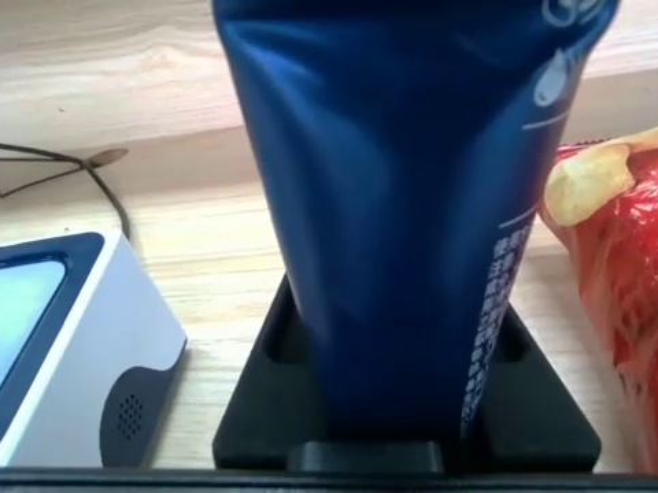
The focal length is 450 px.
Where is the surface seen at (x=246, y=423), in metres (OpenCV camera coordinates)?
(-0.013, 0.027, 0.070)

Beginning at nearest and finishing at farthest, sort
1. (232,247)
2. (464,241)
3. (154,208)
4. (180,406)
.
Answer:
(464,241), (180,406), (232,247), (154,208)

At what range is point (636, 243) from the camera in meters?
0.127

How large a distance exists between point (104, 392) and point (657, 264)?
0.166 m

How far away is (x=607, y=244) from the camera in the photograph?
0.139 metres

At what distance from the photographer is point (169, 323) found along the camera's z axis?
18.9cm

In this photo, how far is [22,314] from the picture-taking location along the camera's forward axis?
0.465 ft

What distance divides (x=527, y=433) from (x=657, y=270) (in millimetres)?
82

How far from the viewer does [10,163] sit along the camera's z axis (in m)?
0.481

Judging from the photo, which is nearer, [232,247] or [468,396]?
[468,396]

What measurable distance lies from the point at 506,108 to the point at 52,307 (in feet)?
0.477

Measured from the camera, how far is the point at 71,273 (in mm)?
152

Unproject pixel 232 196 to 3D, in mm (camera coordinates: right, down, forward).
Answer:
(-70, -36, 329)

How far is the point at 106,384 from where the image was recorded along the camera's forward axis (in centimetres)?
14.3

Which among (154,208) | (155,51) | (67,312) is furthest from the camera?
(155,51)

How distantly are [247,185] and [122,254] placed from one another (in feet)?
0.590

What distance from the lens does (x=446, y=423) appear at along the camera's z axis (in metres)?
0.066

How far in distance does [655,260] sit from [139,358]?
16.8cm

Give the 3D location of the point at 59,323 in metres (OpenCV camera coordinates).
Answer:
(-0.080, 0.023, 0.136)

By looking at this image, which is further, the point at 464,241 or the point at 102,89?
the point at 102,89

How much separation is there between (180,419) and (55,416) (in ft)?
0.209

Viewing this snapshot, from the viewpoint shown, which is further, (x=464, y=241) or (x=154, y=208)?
(x=154, y=208)

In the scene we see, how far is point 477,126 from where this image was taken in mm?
41
